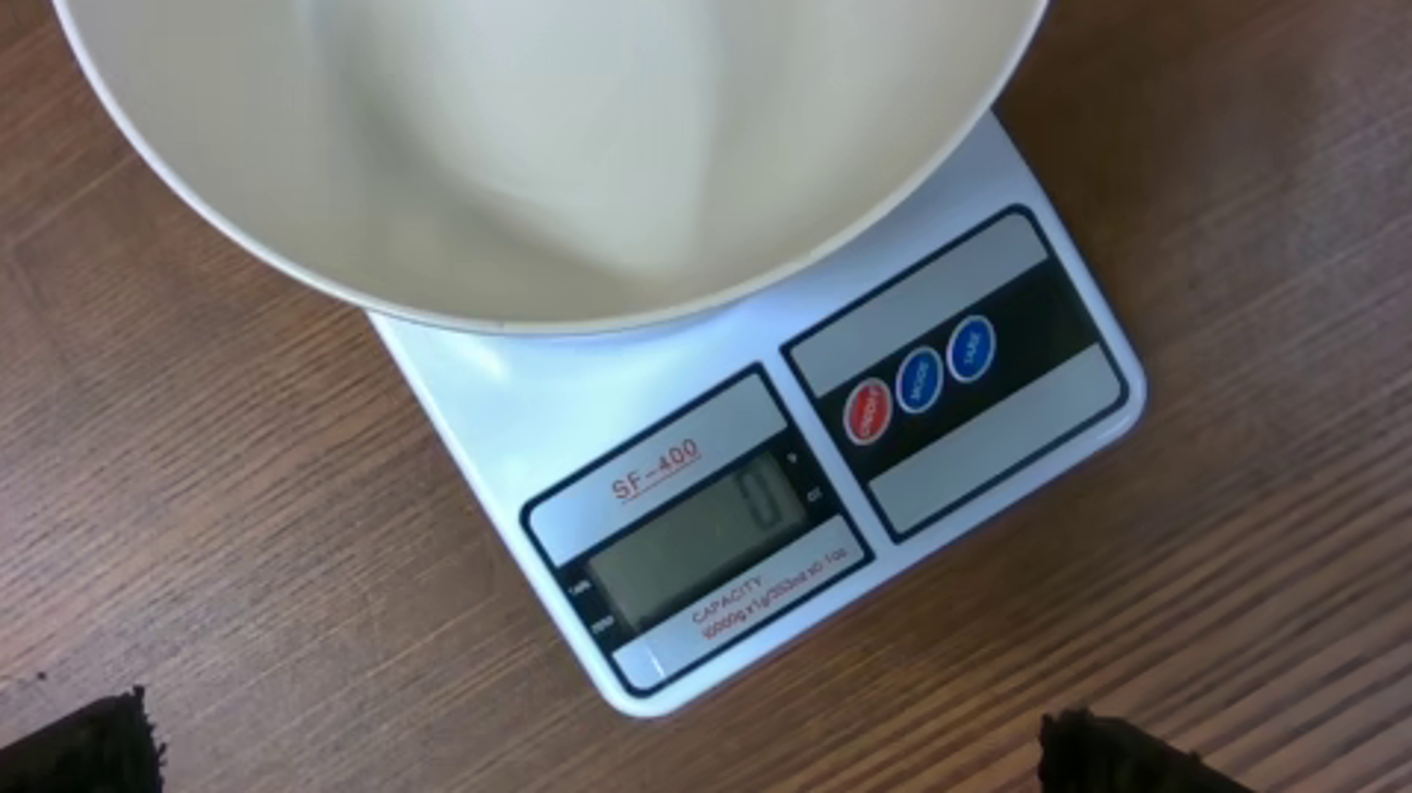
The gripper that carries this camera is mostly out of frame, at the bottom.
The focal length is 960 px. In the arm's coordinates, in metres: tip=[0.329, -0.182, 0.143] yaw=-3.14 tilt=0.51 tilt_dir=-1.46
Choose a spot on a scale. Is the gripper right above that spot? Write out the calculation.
Scale: at (723, 461)
Where the gripper would land: (650, 586)
Gap right in the image ≈ 0.017 m
Gap up in the image ≈ 0.031 m
Image right, in the arm's axes = (cos(yaw), sin(yaw)) = (cos(-3.14), sin(-3.14)) = (-1.000, -0.002)
Image up, in the arm's axes = (-sin(yaw), cos(yaw)) = (0.002, -1.000)
Move = gap right · image right + gap up · image up = 0.017 · (-1.000, -0.002) + 0.031 · (0.002, -1.000) = (-0.017, -0.031) m
Goal = tip + move = (0.329, -0.182) + (-0.017, -0.031) = (0.312, -0.213) m
Distance to move = √((-0.017)² + (-0.031)²) = 0.035 m
Lined up (within 0.02 m)? 0.035 ≥ 0.02, so no
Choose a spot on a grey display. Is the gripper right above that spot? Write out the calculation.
Grey display: at (744, 514)
Where the gripper would land: (650, 586)
Gap right in the image ≈ 0.022 m
Gap up in the image ≈ 0.018 m
Image right, in the arm's axes = (cos(yaw), sin(yaw)) = (cos(-3.14), sin(-3.14)) = (-1.000, -0.002)
Image up, in the arm's axes = (-sin(yaw), cos(yaw)) = (0.002, -1.000)
Move = gap right · image right + gap up · image up = 0.022 · (-1.000, -0.002) + 0.018 · (0.002, -1.000) = (-0.022, -0.018) m
Goal = tip + move = (0.329, -0.182) + (-0.022, -0.018) = (0.307, -0.200) m
Distance to move = √((-0.022)² + (-0.018)²) = 0.028 m
Lined up (within 0.02 m)? 0.028 ≥ 0.02, so no
